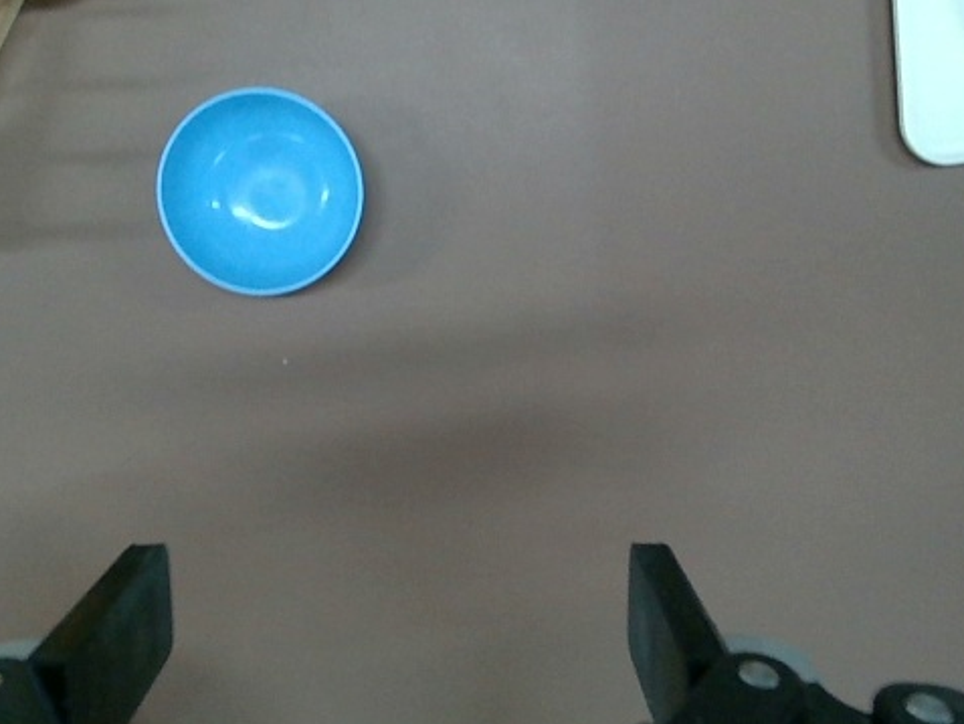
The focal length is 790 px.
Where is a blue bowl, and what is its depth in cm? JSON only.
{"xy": [257, 174], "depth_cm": 54.6}
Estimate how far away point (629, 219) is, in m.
0.571
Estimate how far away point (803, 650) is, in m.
0.610
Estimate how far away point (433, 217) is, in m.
0.567
